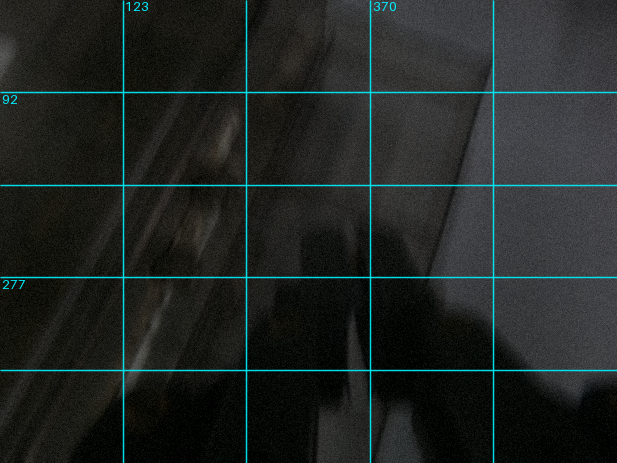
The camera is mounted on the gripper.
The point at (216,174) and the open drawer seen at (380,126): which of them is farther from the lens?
The open drawer seen at (380,126).
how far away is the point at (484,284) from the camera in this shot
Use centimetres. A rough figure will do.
20cm.
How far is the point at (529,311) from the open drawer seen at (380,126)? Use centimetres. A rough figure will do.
12cm.
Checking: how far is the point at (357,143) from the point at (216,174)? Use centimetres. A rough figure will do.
12cm.
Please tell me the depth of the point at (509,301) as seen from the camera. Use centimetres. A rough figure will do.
20cm.
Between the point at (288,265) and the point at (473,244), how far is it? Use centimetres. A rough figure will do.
9cm.
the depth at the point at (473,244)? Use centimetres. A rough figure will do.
20cm.
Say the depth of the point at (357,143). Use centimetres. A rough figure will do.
22cm.
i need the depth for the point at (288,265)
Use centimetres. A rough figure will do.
20cm.
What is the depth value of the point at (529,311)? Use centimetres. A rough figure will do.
20cm.
